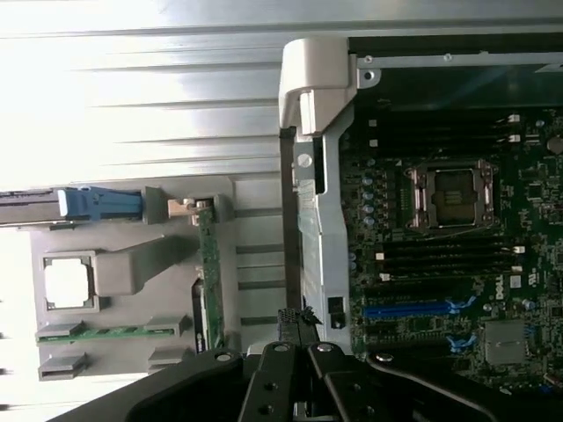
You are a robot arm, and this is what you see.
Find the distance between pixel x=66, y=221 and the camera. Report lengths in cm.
It's 22.4 cm away.
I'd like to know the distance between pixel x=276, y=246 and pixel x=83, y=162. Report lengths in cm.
Best guess: 22.9 cm.
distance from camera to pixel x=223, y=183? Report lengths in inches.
The depth is 14.7 in.
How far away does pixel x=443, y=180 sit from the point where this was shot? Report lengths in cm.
Around 36.2 cm.
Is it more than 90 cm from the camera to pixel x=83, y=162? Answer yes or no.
no
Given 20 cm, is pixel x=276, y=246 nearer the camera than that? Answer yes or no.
no
